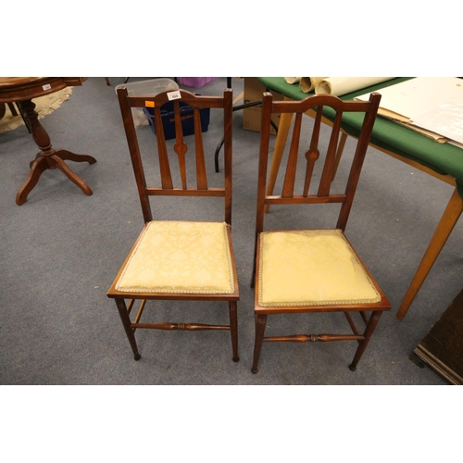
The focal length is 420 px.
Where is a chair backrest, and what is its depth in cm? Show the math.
Location: (312, 154)
Endpoints: (258, 231), (375, 93)
Apparent size = sqrt((375 - 258)^2 + (231 - 93)^2) = 181 px
Physical size: about 57.8 cm
Distance = focal length * physical size / apparent size = 420 * 57.8 / 181 = 134.1 cm
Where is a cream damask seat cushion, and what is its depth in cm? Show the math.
Location: (311, 269)
Endpoints: (260, 261), (370, 281)
Apparent size = sqrt((370 - 260)^2 + (281 - 261)^2) = 112 px
Physical size: about 35.4 cm
Distance = focal length * physical size / apparent size = 420 * 35.4 / 112 = 132.8 cm
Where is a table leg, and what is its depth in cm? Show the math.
Location: (47, 156)
Endpoints: (22, 101), (85, 193)
Apparent size = sqrt((85 - 22)^2 + (193 - 101)^2) = 112 px
Physical size: about 60.6 cm
Distance = focal length * physical size / apparent size = 420 * 60.6 / 112 = 227.2 cm
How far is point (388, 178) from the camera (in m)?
2.388
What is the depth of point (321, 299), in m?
1.255
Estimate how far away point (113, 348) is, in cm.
156.9
